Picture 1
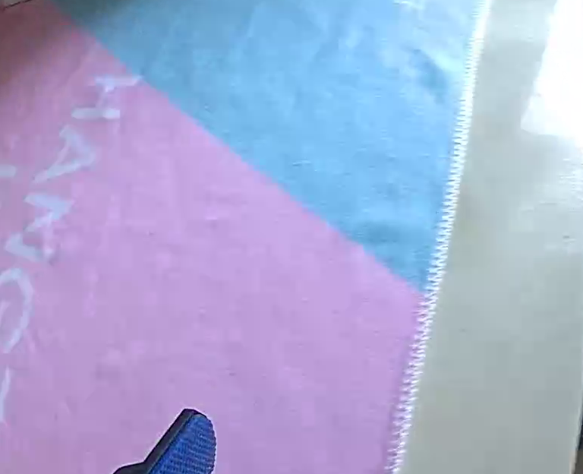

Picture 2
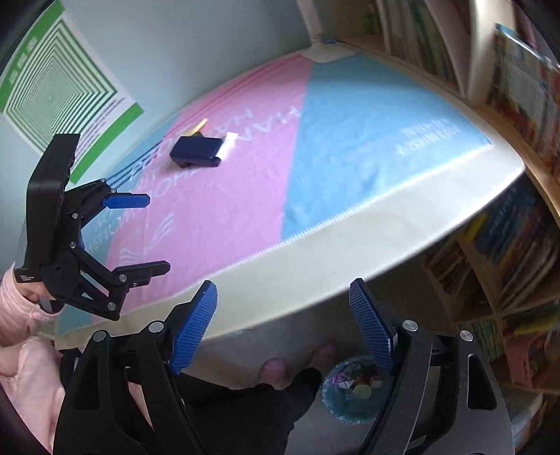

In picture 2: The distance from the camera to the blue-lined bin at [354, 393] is 22 inches.
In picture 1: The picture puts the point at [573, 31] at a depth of 10 inches.
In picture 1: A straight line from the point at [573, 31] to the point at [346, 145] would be 7 inches long.
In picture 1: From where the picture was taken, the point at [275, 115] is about 10 inches away.
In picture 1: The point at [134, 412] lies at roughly 8 inches from the camera.
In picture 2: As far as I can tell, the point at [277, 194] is 11 inches from the camera.
